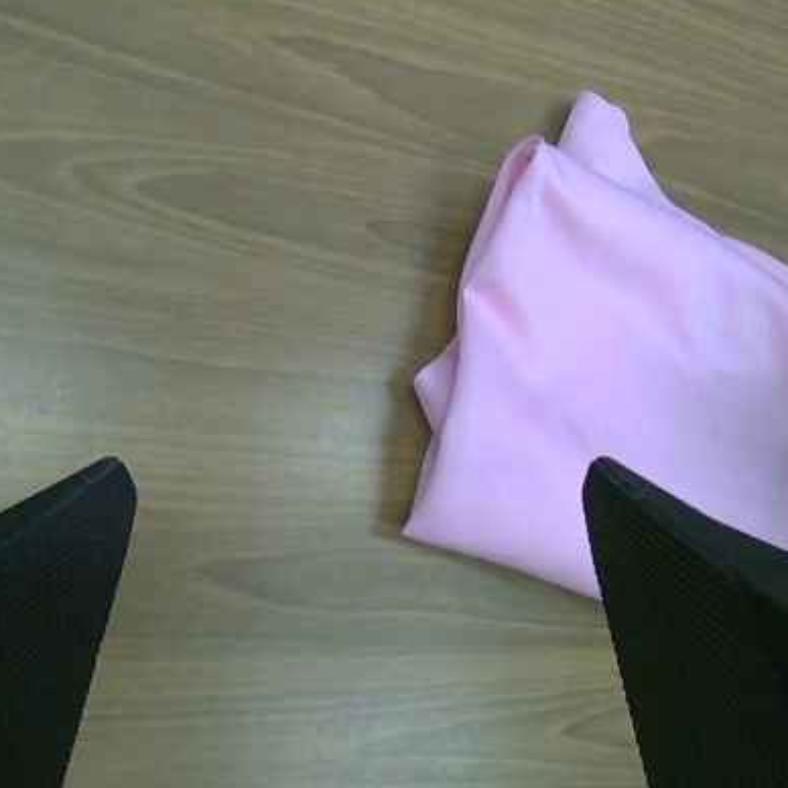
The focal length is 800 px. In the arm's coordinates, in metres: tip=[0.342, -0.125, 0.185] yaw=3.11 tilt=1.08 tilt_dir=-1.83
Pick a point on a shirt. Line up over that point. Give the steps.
Shirt: at (585, 370)
Where the gripper would land: (199, 494)
Error right in the picture ≈ 0.157 m
Error up in the picture ≈ 0.053 m
Picture right, in the arm's axes = (cos(yaw), sin(yaw)) = (cos(3.11), sin(3.11)) = (-1.000, 0.032)
Picture up, in the arm's axes = (-sin(yaw), cos(yaw)) = (-0.032, -1.000)
Move = error right × picture right + error up × picture up = 0.157 × (-1.000, 0.032) + 0.053 × (-0.032, -1.000) = (-0.159, -0.048) m
New position = tip + move = (0.342, -0.125) + (-0.159, -0.048) = (0.183, -0.173) m
Length of the move = √((-0.159)² + (-0.048)²) = 0.166 m
Lined up before the move (within 0.02 m)? 0.166 ≥ 0.02, so no
